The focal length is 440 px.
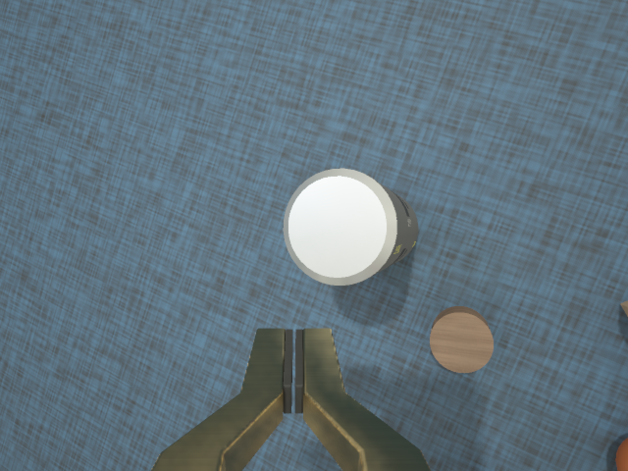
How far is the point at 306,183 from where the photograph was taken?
20.2 centimetres

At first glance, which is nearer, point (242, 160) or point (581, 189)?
point (581, 189)

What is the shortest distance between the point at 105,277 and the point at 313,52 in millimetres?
264

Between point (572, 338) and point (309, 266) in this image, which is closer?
point (309, 266)

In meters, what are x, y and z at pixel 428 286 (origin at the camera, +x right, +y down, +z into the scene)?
(0.081, 0.036, 0.315)

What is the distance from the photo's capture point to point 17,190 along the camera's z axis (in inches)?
16.89

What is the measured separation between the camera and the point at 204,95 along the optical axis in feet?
1.204

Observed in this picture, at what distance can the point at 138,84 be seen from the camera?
386 millimetres

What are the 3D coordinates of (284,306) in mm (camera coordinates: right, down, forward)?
(-23, 56, 348)

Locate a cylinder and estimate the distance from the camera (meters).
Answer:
[461, 340], 0.285 meters

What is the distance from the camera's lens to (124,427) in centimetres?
39.4

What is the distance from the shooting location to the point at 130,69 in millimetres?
389

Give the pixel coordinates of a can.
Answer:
(347,227)

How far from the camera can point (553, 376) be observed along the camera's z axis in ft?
0.958

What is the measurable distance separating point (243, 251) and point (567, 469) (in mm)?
271

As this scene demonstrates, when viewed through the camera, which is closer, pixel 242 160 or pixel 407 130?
pixel 407 130

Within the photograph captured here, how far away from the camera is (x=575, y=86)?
287 millimetres

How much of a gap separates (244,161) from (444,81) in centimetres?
16.1

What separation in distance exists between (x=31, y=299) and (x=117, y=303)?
0.326 feet
